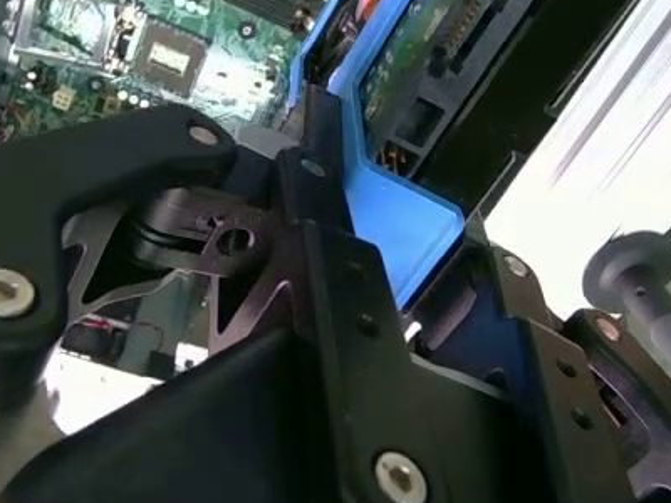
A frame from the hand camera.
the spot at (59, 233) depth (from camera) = 77 mm.
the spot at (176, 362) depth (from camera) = 395 mm.
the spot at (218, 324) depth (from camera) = 111 mm.
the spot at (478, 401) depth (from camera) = 92 mm.
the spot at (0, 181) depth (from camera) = 78 mm.
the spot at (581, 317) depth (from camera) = 122 mm.
